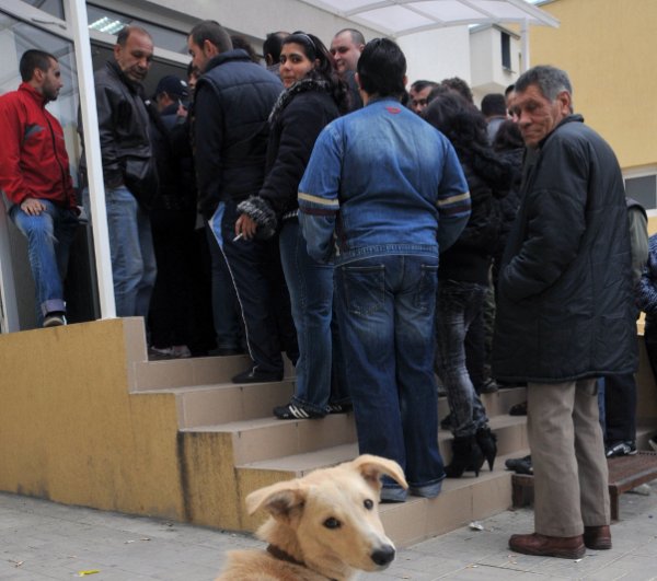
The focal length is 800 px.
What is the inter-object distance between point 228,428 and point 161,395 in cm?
53

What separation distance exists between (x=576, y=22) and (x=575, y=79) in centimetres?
110

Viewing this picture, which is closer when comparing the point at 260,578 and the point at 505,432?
the point at 260,578

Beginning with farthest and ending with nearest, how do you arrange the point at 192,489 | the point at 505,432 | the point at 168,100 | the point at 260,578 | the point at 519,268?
1. the point at 168,100
2. the point at 505,432
3. the point at 192,489
4. the point at 519,268
5. the point at 260,578

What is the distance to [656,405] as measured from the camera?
7566mm

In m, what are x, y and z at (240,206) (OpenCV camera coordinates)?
(-0.54, -0.52, 4.93)

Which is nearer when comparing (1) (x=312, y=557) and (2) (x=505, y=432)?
(1) (x=312, y=557)

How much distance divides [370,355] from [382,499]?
31.6 inches

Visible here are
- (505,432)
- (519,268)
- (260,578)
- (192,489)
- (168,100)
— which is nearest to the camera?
(260,578)

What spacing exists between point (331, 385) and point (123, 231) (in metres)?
1.90

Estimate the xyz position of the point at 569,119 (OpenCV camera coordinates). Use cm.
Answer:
(131, -92, 434)

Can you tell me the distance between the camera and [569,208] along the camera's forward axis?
13.4 feet

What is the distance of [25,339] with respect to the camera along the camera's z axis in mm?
6230

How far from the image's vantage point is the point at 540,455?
166 inches

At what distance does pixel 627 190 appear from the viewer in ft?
50.9

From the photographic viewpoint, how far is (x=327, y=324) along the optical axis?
501cm

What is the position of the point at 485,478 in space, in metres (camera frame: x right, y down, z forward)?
(1.01, 1.21, 5.14)

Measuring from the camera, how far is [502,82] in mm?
27531

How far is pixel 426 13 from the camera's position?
9195 millimetres

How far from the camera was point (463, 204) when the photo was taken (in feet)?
15.3

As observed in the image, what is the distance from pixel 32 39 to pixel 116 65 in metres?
1.40

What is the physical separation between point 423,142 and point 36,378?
3557 millimetres
